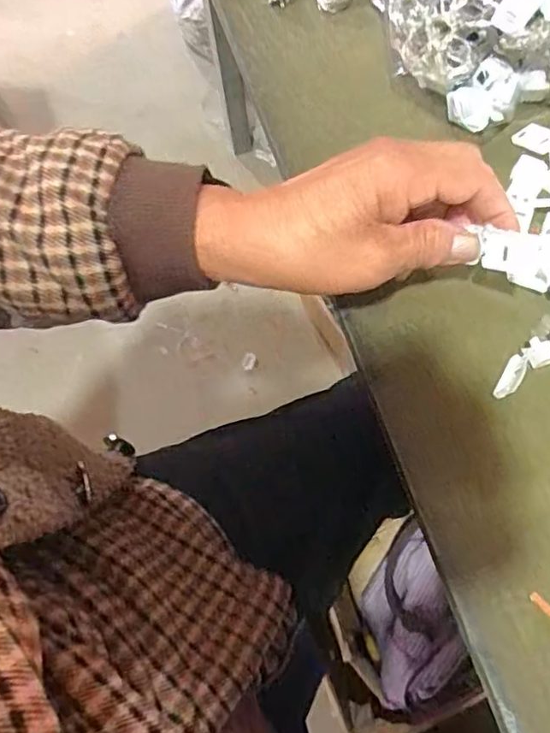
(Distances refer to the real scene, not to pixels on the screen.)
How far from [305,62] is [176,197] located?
7.70 inches

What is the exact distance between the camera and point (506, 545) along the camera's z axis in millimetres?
286

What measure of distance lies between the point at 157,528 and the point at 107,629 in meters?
0.09

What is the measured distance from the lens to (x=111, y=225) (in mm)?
274

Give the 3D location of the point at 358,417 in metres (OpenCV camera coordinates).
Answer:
(0.073, 0.040, 0.520)

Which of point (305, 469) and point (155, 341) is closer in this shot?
point (305, 469)

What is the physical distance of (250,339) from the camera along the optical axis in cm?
117.3

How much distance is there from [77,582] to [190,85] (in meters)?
1.28

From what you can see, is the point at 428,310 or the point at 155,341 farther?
the point at 155,341

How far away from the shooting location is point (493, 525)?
28.9 cm

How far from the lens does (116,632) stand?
33.2cm

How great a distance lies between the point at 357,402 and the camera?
20.59 inches

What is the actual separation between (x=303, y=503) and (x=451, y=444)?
0.23 meters

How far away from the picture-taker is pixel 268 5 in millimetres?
432

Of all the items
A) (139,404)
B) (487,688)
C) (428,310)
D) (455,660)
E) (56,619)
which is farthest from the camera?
(139,404)

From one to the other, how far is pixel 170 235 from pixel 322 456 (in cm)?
28.6

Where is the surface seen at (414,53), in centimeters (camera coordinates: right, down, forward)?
(9.1, -20.4, 36.9)

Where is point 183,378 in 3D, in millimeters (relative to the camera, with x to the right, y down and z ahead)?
(-158, 12, 1114)

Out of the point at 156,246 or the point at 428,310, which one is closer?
the point at 156,246

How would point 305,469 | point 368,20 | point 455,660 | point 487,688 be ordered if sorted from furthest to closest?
1. point 455,660
2. point 305,469
3. point 368,20
4. point 487,688

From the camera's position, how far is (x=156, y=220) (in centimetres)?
28.4

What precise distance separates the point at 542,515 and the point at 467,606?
5.6 centimetres

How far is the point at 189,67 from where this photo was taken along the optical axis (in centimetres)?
135.5
